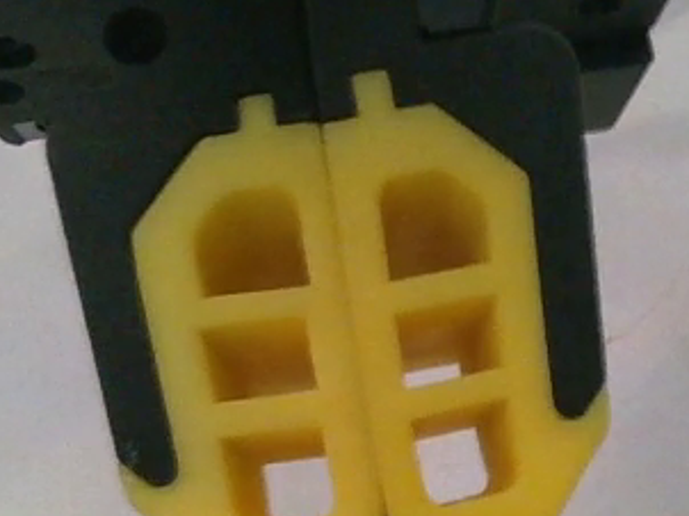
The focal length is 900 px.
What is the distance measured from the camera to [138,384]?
92 millimetres

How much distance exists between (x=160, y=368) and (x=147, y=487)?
0.013m

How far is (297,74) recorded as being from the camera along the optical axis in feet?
0.305

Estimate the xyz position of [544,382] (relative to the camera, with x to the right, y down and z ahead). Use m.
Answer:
(0.021, 0.013, 0.092)

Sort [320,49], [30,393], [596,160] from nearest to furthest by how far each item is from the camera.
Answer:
[320,49] → [596,160] → [30,393]

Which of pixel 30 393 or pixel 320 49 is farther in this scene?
pixel 30 393

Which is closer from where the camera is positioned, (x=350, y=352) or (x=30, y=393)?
(x=350, y=352)

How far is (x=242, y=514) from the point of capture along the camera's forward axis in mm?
94

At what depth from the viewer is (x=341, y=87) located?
0.090 meters

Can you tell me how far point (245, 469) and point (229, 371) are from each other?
0.011m

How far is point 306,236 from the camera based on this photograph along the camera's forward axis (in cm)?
9.1

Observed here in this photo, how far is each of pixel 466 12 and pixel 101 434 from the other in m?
0.376

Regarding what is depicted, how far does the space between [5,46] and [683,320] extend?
0.930 feet

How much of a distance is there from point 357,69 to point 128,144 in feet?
0.078

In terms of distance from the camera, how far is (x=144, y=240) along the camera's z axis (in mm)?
91

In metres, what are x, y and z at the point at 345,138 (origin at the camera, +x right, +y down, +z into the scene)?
(0.000, -0.012, 0.090)

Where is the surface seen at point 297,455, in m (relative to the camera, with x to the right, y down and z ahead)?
(-0.005, 0.022, 0.099)

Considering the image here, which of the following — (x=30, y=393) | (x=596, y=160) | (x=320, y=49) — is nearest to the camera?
(x=320, y=49)

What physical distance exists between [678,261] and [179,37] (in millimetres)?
289

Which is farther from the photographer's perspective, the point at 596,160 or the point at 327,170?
the point at 596,160

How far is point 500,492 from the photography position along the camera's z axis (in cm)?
9.4

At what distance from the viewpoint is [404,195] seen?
9.3 centimetres

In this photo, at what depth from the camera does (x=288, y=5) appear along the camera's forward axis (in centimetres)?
9.4
